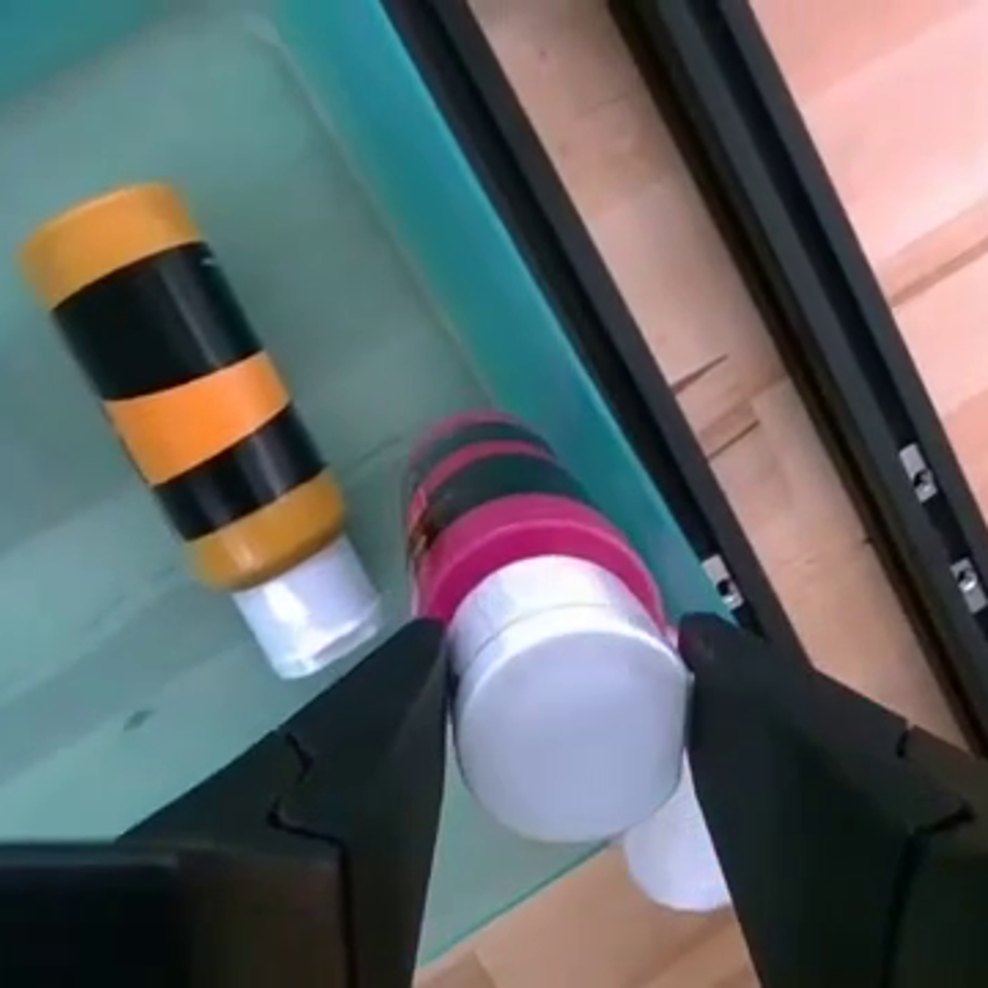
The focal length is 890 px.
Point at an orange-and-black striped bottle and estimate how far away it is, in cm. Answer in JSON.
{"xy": [119, 259], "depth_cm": 16.3}
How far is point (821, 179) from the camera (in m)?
0.206
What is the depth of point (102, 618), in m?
0.201
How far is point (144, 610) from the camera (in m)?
0.203
